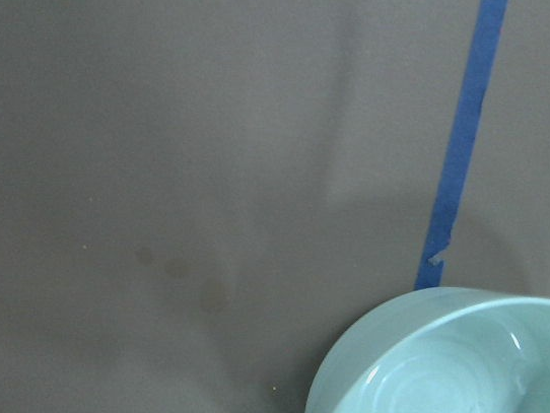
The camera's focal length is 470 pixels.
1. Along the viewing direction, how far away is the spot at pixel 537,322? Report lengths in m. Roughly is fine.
0.16 m
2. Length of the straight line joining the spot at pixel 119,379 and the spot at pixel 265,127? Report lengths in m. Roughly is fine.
0.10 m
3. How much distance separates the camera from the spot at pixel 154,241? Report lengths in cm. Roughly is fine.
16 cm
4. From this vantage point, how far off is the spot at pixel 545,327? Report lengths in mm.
159 mm
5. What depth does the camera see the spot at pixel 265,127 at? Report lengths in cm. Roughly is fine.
16 cm
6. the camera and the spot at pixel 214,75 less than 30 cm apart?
yes
